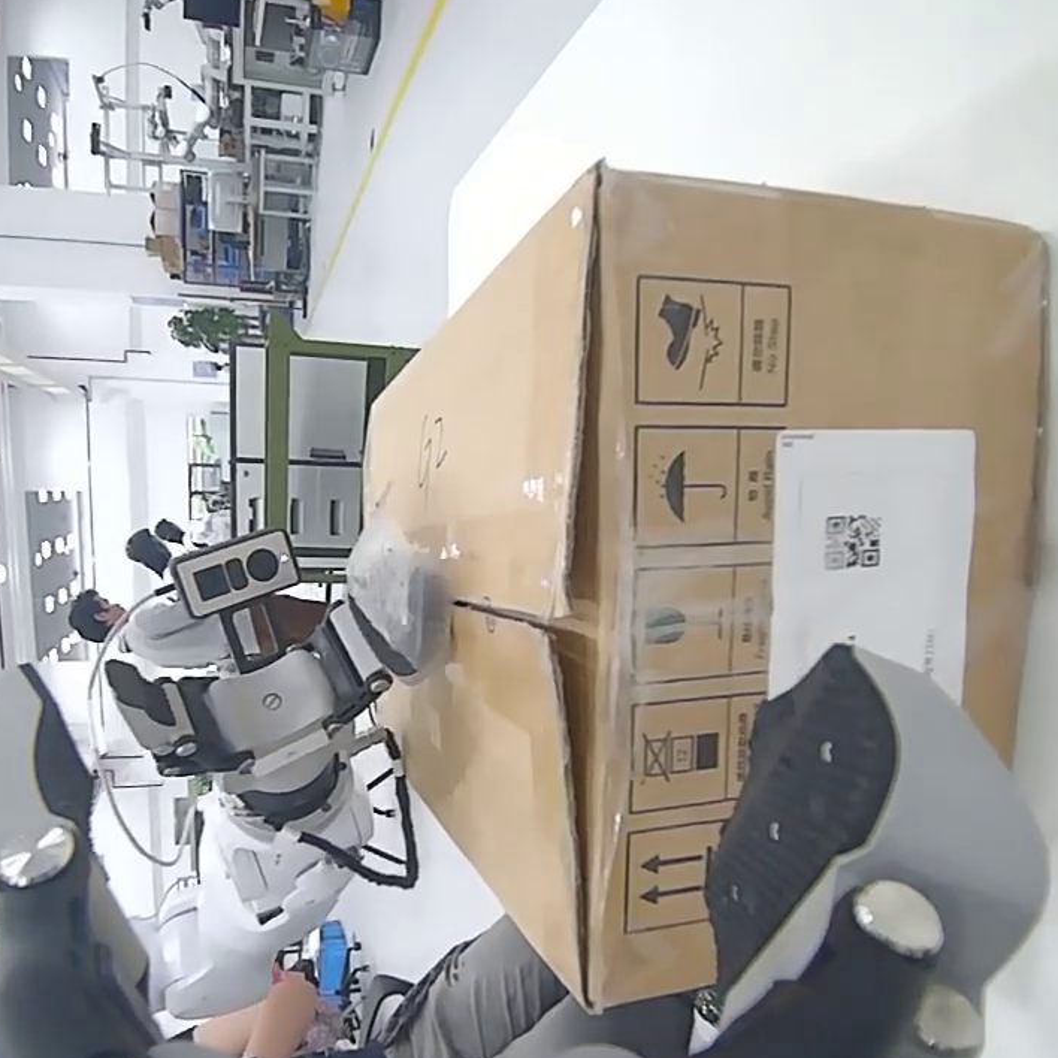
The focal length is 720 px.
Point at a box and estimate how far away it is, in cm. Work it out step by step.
Position in the image: (721, 432)
Endpoints: (668, 991), (720, 185)
Size in the image = √((720 − 668)² + (991 − 185)²) = 808 px
Real size ≈ 23.2 cm
Distance from the camera = focal length × real size ÷ size in the image = 720 × 23.2 ÷ 808 = 20.7 cm
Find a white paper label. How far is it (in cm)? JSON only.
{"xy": [873, 526], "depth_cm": 21.0}
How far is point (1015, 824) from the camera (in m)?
0.07
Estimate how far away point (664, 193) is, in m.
0.18
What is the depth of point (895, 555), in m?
0.21
